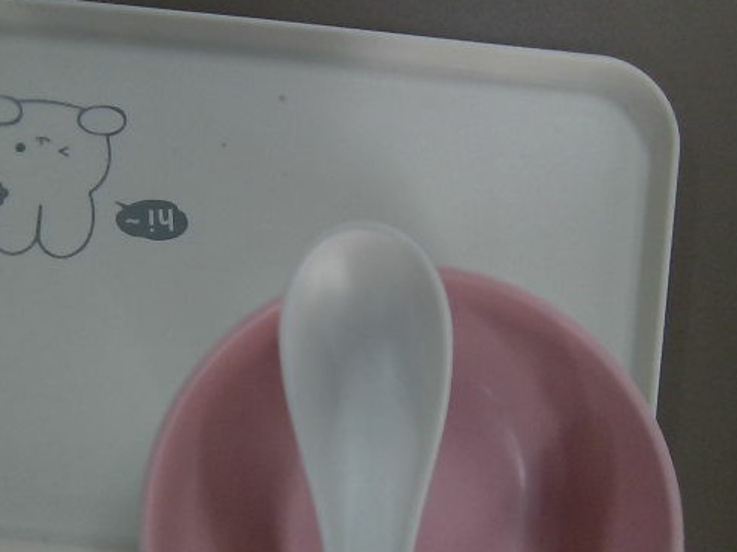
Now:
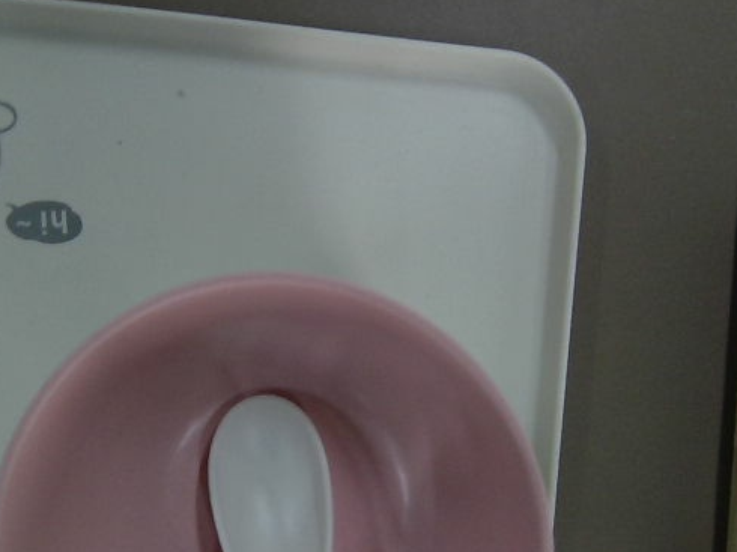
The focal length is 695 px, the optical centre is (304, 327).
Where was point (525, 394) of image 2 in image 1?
hidden
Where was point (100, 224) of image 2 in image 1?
[205, 222]
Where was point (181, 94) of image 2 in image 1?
[283, 98]
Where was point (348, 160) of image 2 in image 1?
[443, 161]
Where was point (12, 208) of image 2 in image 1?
[122, 206]
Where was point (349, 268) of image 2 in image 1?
[444, 266]
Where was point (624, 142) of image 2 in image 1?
[716, 144]
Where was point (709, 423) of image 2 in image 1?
out of view
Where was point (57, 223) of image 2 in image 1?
[164, 221]
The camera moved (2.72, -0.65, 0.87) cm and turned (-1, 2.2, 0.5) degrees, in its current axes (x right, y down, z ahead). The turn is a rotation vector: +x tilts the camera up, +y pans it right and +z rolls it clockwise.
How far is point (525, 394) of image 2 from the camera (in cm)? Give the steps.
Match in image 1: hidden, so can't triangulate
Estimated depth ≈ 27.2 cm
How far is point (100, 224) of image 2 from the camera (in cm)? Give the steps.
Match in image 1: (205, 222)
Lens distortion: small
Without the rotation = (205, 222) rotated by (1, -2.2, -0.5) degrees = (176, 210)
Shift in x = 176 − 100 = 76 px
Pixels from centre = 176 − 304 = -128 px
Depth = (focal length × move right − pixels from centre × move ahead) ÷ shift = (695 × 2.72 − (-128) × 0.87) ÷ 76 = (1890.4 − (-111.36)) ÷ 76 = 2001.76 ÷ 76 = 26.3 cm
